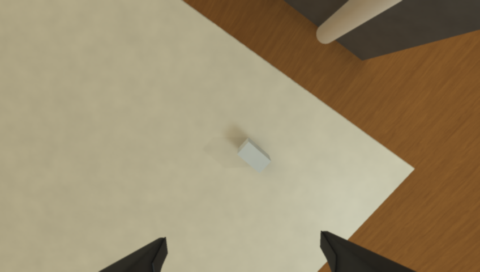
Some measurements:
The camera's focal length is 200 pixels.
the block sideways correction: 1.0 inches to the right.
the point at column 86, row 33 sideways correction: 10.8 inches to the left.
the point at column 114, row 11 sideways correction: 8.7 inches to the left.
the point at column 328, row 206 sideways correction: 7.3 inches to the right.
